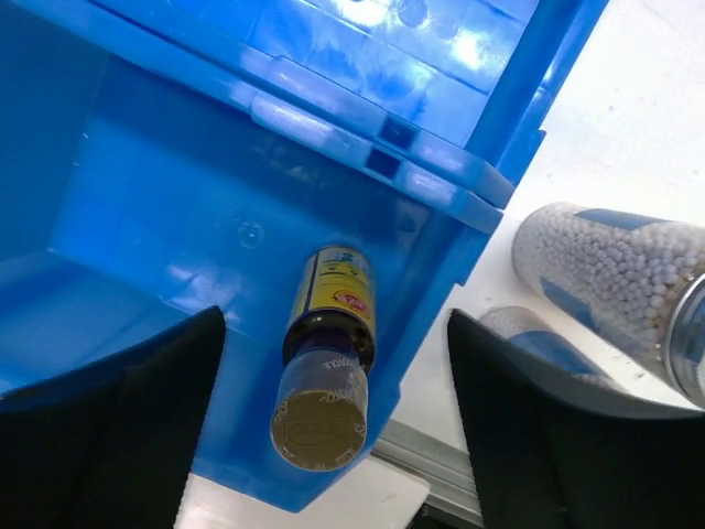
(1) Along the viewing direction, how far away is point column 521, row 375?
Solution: Approximately 88 millimeters
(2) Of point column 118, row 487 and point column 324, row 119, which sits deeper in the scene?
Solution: Point column 324, row 119
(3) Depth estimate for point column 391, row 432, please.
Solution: Approximately 300 millimeters
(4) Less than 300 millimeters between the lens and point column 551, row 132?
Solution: Yes
